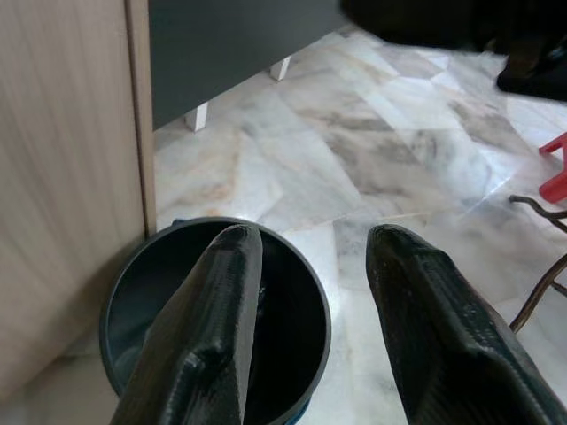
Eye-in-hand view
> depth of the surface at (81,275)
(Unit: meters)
0.444 meters
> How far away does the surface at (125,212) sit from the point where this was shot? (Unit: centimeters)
43.1 centimeters
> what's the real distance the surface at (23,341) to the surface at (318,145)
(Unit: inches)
33.9 inches
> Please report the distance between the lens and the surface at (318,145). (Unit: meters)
1.093 meters
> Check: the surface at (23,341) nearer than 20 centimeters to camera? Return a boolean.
false
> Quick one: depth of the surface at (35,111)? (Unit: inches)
9.6 inches
